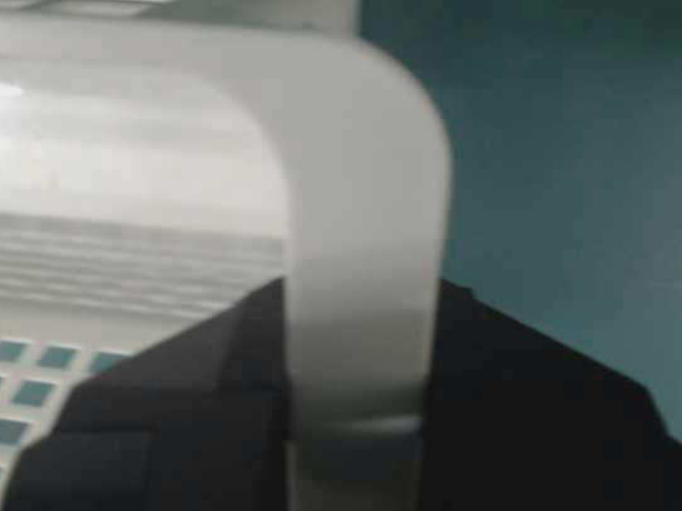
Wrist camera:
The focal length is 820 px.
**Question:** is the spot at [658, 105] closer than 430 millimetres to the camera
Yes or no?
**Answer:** Yes.

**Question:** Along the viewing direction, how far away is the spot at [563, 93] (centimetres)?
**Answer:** 19.7

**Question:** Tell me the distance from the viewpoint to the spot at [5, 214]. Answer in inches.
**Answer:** 9.4

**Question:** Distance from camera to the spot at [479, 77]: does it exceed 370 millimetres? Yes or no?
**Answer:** No.

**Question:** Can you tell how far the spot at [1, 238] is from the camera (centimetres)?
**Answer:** 24.3

